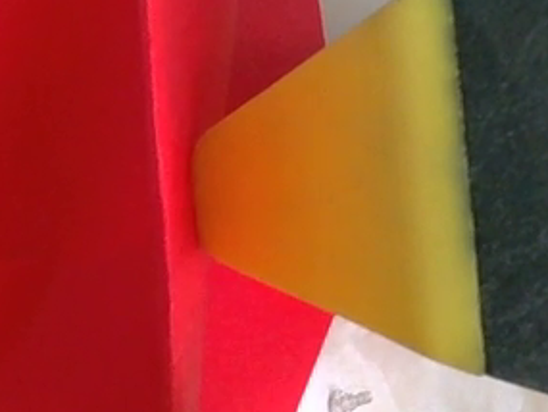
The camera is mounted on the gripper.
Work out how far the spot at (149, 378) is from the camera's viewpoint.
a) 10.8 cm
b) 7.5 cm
a
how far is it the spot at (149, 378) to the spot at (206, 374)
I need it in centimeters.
1.9 cm
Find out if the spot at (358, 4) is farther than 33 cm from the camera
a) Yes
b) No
b
